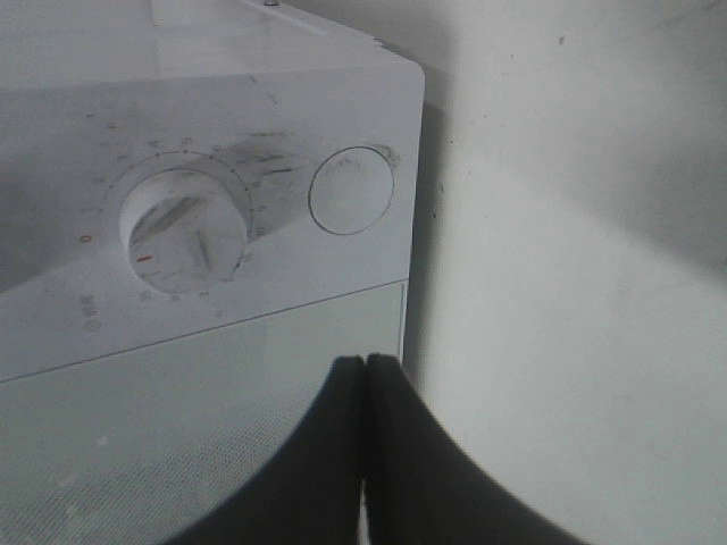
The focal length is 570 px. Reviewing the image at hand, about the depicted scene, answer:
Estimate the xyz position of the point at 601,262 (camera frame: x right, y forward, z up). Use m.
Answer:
(0.071, 0.172, -0.004)

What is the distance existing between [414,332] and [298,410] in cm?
7.2

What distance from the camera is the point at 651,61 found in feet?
0.480

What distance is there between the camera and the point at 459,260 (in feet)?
0.796

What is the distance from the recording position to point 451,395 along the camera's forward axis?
0.268 m

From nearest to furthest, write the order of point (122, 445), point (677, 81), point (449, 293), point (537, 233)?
point (677, 81) < point (537, 233) < point (122, 445) < point (449, 293)

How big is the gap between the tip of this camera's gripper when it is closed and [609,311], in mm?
91

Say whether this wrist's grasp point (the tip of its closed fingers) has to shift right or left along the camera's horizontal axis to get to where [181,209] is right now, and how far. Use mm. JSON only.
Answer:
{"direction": "left", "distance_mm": 56}

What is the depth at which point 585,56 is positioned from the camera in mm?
165

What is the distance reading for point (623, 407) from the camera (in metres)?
0.174

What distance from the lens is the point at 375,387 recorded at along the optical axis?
0.101 meters

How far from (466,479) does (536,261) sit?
135mm

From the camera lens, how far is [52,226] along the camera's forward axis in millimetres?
174

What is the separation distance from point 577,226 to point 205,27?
0.595 feet

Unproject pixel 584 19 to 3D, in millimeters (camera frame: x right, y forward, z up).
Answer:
(63, 163, 66)

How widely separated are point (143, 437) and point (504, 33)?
202mm

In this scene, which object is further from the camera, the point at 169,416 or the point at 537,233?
the point at 169,416

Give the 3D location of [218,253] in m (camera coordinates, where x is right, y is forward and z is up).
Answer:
(-0.047, 0.184, -0.001)

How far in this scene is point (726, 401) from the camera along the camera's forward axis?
0.143 m

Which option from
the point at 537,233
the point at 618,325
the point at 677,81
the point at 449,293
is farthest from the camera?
the point at 449,293

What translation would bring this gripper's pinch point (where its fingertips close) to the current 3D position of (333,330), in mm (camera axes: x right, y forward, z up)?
(-13, 124, -3)

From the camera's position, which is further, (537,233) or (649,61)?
(537,233)

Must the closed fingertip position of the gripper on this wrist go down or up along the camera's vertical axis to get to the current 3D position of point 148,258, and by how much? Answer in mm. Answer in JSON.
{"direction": "up", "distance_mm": 29}

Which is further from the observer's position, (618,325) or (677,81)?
(618,325)

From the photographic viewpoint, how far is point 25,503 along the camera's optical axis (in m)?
0.214

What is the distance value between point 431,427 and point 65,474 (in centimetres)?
18.7

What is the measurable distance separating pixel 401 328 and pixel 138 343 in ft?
0.374
